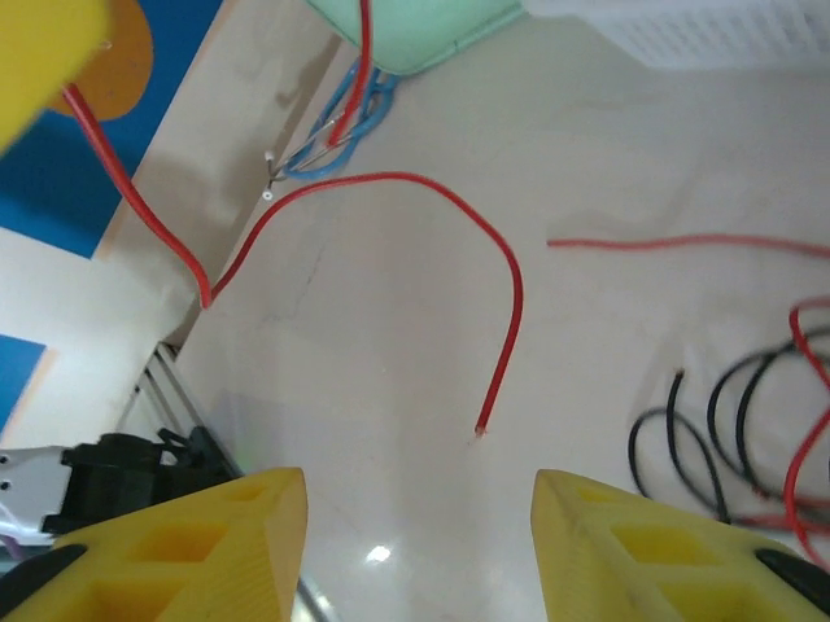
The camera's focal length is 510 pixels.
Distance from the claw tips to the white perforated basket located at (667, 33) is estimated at 28.7 centimeters.
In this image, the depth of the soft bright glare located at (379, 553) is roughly 35.5 centimeters.
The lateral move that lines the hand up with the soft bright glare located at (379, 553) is 2.6 centimeters left.
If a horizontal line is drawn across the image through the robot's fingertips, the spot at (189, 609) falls below it.
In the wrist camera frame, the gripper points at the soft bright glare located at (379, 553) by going down.
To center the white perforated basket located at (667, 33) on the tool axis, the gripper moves 13.2 centimeters right and 8.4 centimeters up.
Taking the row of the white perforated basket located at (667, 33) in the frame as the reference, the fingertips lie below it.
